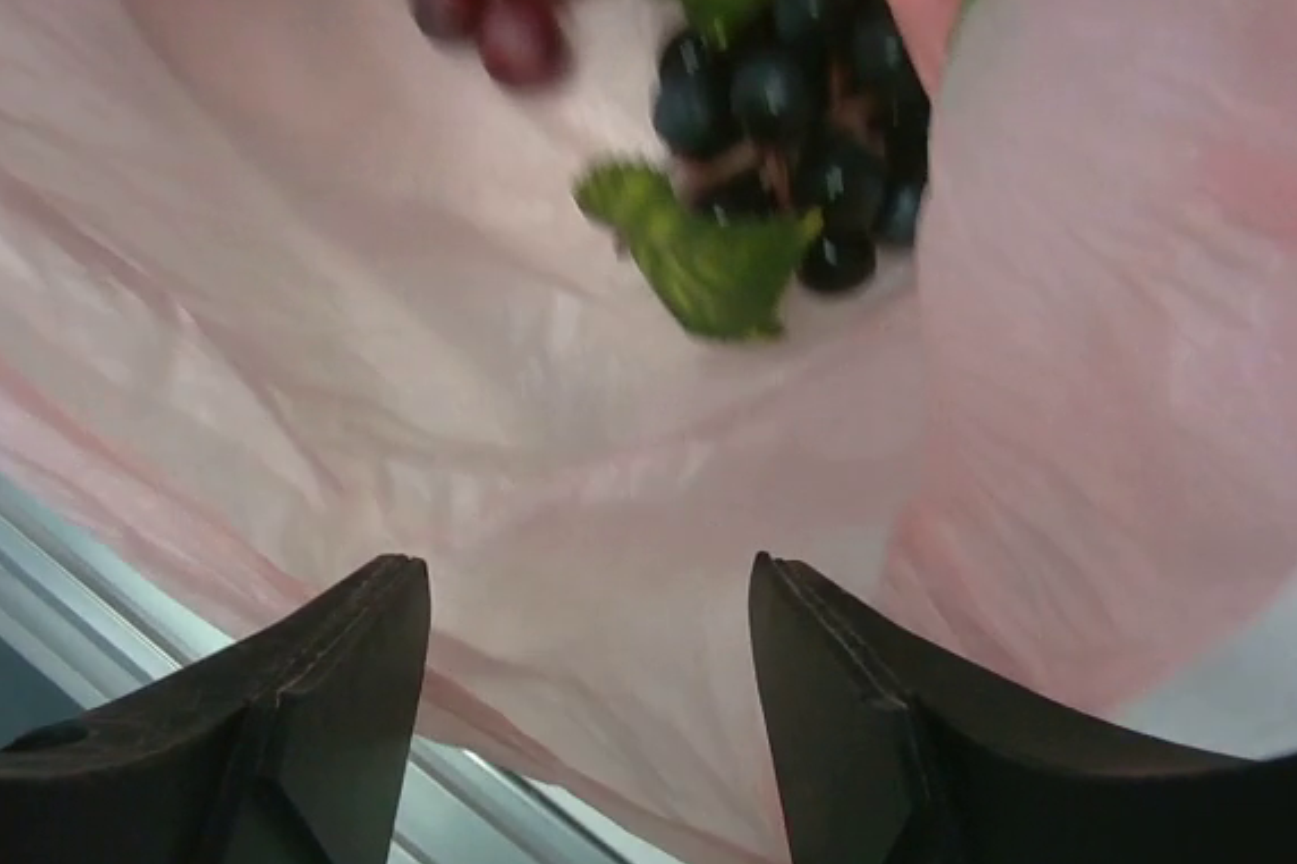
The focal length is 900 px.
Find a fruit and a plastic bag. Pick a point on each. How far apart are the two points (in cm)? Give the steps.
Fruit: at (520, 35), depth ≈ 20.3 cm
Plastic bag: at (227, 259), depth ≈ 25.5 cm
Gap in the image plane ≈ 9.7 cm
Depth gap = 25.5 − 20.3 = 5.2 cm
Distance = √(gap in the image plane² + depth gap²) = √(9.7² + 5.2²) = 11.0 cm
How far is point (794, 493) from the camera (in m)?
0.222
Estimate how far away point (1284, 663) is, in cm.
20.1
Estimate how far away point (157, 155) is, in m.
0.254
